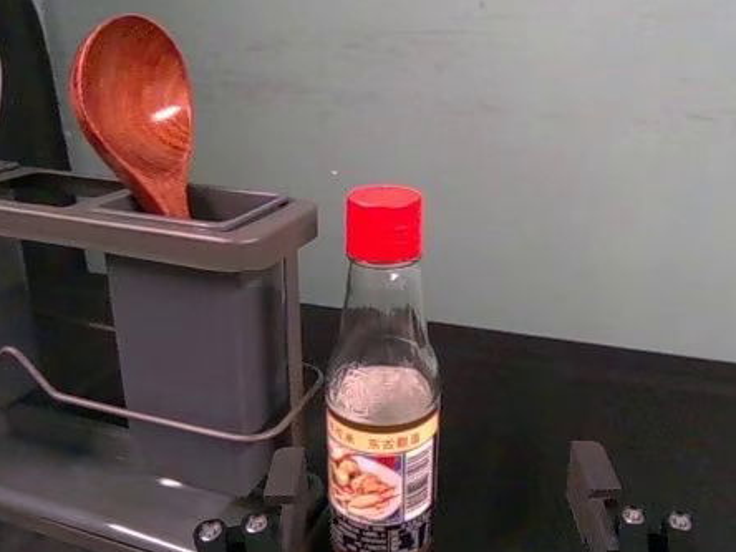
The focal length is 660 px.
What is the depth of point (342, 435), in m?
0.253
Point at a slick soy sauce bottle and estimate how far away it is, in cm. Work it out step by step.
Pixel: (385, 431)
Edge pixels: (329, 383), (440, 383)
Apparent size = 440 - 329 = 111 px
Actual size: about 4.3 cm
Depth = focal length * actual size / apparent size = 660 * 4.3 / 111 = 25.6 cm
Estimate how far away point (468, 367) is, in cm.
46.1
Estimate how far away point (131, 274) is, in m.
0.248
